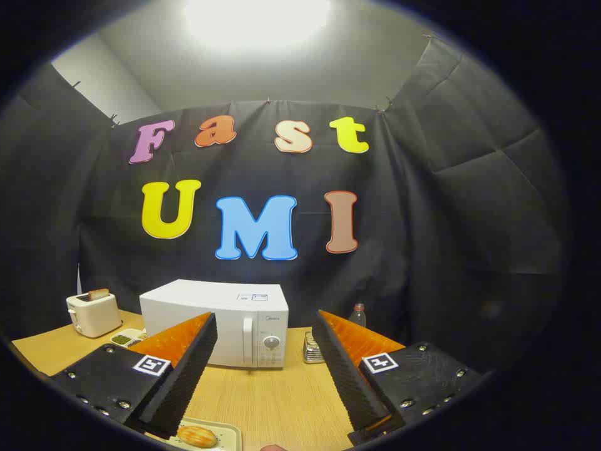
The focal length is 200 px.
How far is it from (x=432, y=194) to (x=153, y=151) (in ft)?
4.608

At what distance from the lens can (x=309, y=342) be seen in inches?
20.66

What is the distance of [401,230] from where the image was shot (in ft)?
2.837

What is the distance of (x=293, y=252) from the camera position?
84.7 cm

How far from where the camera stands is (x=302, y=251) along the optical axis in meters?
0.851

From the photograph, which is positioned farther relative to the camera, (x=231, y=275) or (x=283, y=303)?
(x=231, y=275)

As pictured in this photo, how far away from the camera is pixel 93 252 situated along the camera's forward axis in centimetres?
64.5

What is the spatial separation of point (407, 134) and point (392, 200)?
426mm

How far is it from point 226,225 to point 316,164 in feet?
1.691

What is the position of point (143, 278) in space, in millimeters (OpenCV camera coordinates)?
(-721, 282, 715)

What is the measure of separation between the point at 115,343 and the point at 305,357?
0.654 meters

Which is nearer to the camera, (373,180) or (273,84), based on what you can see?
(373,180)

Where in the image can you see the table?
(268,401)

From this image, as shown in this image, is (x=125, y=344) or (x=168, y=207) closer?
(x=125, y=344)

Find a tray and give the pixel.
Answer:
(227, 432)

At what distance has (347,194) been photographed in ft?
2.956

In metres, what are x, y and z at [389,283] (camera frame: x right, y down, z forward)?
(0.403, 0.285, 0.821)

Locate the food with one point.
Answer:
(196, 436)

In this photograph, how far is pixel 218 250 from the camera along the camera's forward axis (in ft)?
2.664

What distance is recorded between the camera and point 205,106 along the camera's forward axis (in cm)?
92.1

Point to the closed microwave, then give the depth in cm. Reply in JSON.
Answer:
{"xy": [221, 319], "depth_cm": 41.7}
